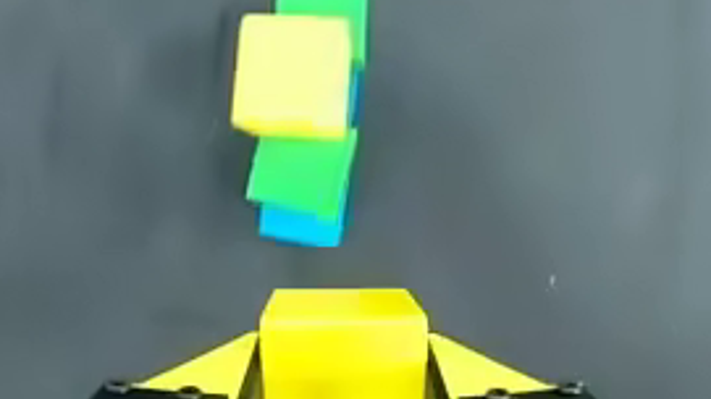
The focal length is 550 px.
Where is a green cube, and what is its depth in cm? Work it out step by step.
Pixel: (297, 174)
Opposite edges: (255, 159), (348, 177)
Span in the image = sqrt((348 - 255)^2 + (177 - 159)^2) = 95 px
Actual span ≈ 3.1 cm
Depth = focal length * actual span / span in the image = 550 * 3.1 / 95 = 17.9 cm
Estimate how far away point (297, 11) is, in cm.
18.2
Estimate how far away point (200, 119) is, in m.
0.240
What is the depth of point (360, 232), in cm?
23.2
